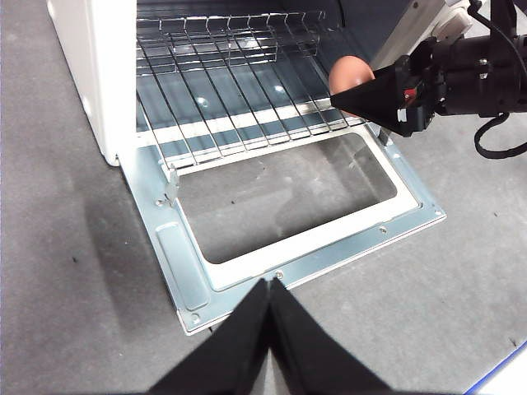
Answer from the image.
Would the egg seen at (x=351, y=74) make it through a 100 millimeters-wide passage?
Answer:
yep
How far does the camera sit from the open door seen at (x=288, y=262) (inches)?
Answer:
about 13.6 inches
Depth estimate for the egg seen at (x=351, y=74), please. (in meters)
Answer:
about 0.373 meters
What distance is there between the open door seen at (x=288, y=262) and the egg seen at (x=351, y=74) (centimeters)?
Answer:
about 19.6 centimeters
